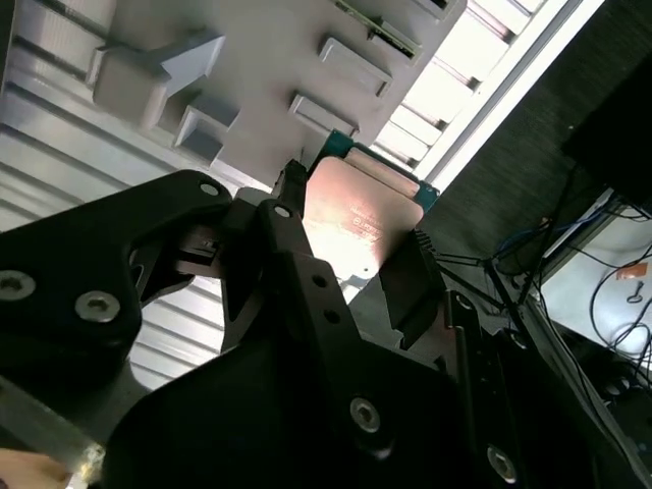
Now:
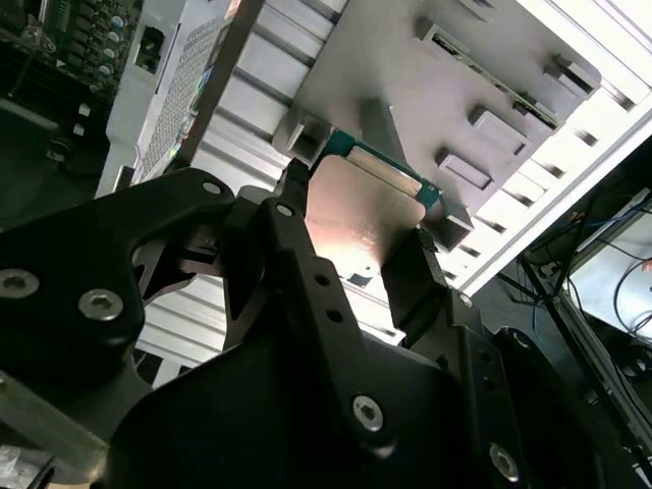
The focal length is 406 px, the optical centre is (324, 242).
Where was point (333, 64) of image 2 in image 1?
out of view
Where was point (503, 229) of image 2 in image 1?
hidden
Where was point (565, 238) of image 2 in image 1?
[533, 245]
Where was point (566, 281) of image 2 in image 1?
[536, 290]
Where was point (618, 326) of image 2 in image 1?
[597, 340]
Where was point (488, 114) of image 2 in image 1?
[334, 43]
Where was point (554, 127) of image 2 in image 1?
[411, 56]
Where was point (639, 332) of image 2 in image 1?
[619, 347]
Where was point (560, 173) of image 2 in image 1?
[444, 125]
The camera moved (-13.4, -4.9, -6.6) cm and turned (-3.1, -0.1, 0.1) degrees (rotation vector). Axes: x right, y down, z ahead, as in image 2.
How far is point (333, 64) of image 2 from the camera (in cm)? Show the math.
Match in image 1: out of view, so can't triangulate
Depth: about 34.0 cm
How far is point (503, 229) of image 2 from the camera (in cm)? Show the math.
Match in image 1: hidden, so can't triangulate
Depth: about 44.4 cm
